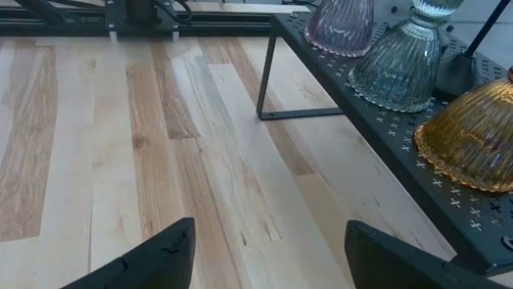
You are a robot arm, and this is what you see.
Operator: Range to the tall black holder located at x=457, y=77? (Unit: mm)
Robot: 271
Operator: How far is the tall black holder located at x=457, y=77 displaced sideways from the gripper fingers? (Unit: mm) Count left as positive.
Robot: -174
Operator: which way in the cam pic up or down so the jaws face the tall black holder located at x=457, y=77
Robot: up
